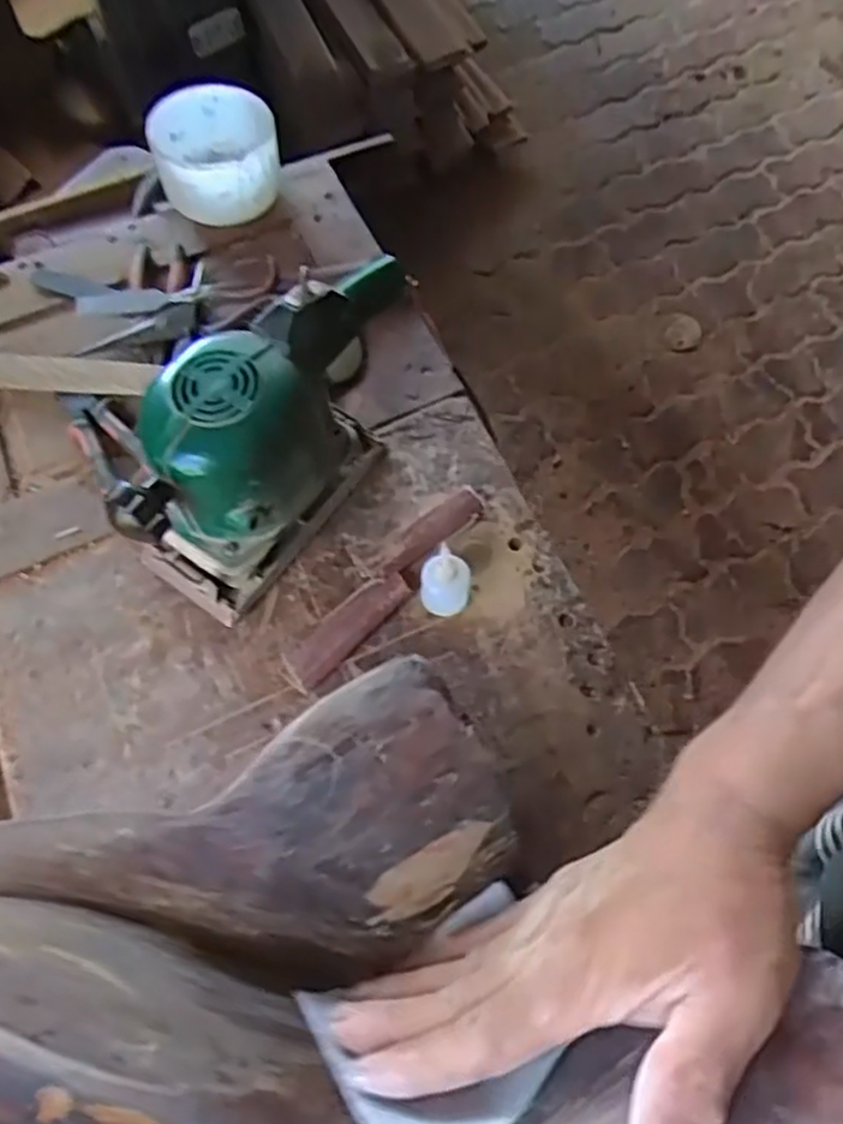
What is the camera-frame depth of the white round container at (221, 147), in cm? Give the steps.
Edge pixels: (212, 84), (212, 227)
Actual size parallel to the image plane ≈ 15.0 cm
Size in pixels = 227 − 84 = 143 px
Focal length ≈ 790 px
Depth = focal length × actual size ÷ size in pixels = 790 × 15.0 ÷ 143 = 82.9 cm
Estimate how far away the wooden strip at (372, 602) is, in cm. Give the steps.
Edge pixels: (477, 492), (294, 685)
Actual size parallel to the image plane ≈ 22.0 cm
Size in pixels = √((477 − 294)² + (685 − 492)²) = 266 px
Depth = focal length × actual size ÷ size in pixels = 790 × 22.0 ÷ 266 = 65.3 cm
